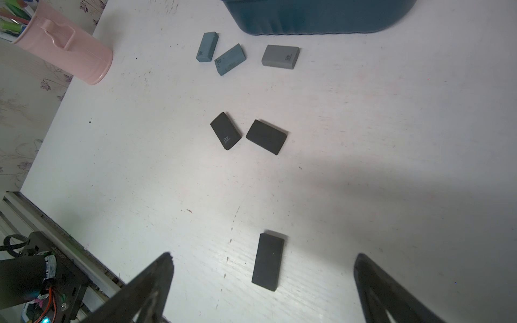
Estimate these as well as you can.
Q1. If the two objects were slid sideways until they lined up along the camera's line of sight, which would be blocked from view, the dark eraser located at [266, 270] or the blue eraser located at [209, 42]?
[A] the dark eraser [B] the blue eraser
A1. B

Q2. If the rule is 'grab the blue eraser located at [209, 42] unless it is closer to the camera than the dark eraser located at [266, 270]', should the blue eraser located at [209, 42] be grabbed?
[A] yes [B] no
A2. A

